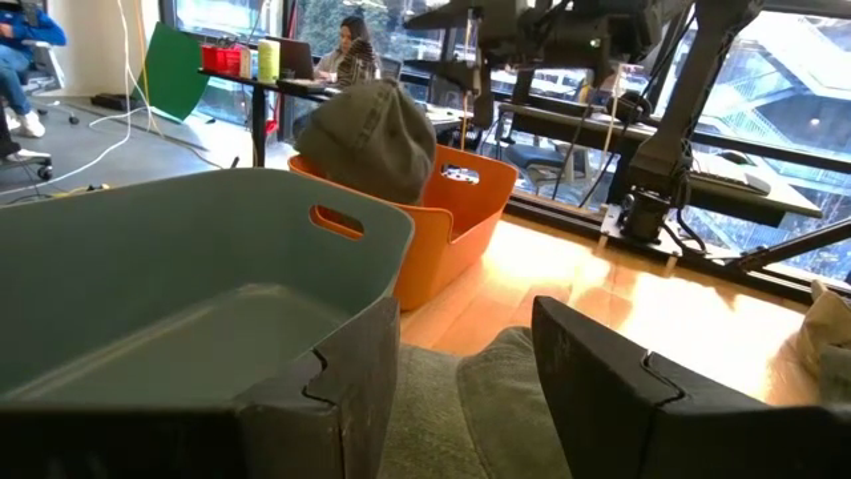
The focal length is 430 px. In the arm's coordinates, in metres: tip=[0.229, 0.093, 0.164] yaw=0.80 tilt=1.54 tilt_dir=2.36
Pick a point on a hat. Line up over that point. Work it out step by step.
Hat: pixel (367, 144)
Going straight down, the gripper lands: below the image
Error right in the image: about -0.069 m
Error up in the image: about 0.338 m
Image right, in the arm's axes = (cos(yaw), sin(yaw)) = (cos(0.80), sin(0.80)) = (0.697, 0.717)
Image up, in the arm's axes = (-sin(yaw), cos(yaw)) = (-0.717, 0.697)
Move = error right * image right + error up * image up = -0.069 * (0.697, 0.717) + 0.338 * (-0.717, 0.697) = (-0.290, 0.186) m
Target = tip + move = (0.229, 0.093) + (-0.290, 0.186) = (-0.061, 0.279) m
Length of the move = sqrt((-0.290)^2 + 0.186^2) = 0.345 m
Already lined up (within 0.02 m)? 0.345 >= 0.02, so no
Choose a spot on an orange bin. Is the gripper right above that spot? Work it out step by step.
Orange bin: pixel (450, 246)
Going straight down, the gripper lands: below the image
Error right in the image: about 0.030 m
Error up in the image: about 0.302 m
Image right, in the arm's axes = (cos(yaw), sin(yaw)) = (cos(0.80), sin(0.80)) = (0.697, 0.717)
Image up, in the arm's axes = (-sin(yaw), cos(yaw)) = (-0.717, 0.697)
Move = error right * image right + error up * image up = 0.030 * (0.697, 0.717) + 0.302 * (-0.717, 0.697) = (-0.196, 0.232) m
Target = tip + move = (0.229, 0.093) + (-0.196, 0.232) = (0.033, 0.325) m
Length of the move = sqrt((-0.196)^2 + 0.232^2) = 0.304 m
Lined up (within 0.02 m)? 0.304 >= 0.02, so no
